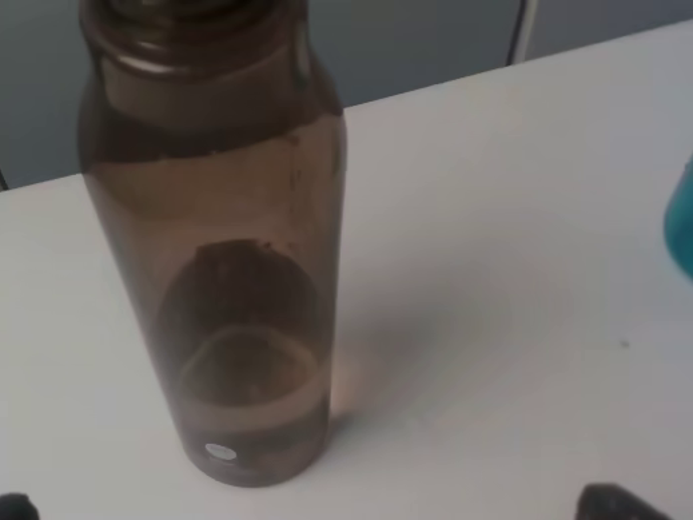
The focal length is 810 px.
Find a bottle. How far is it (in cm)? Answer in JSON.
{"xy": [214, 127], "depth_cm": 16.3}
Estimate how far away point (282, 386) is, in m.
0.248
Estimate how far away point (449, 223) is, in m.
0.376
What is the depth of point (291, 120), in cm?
17.0
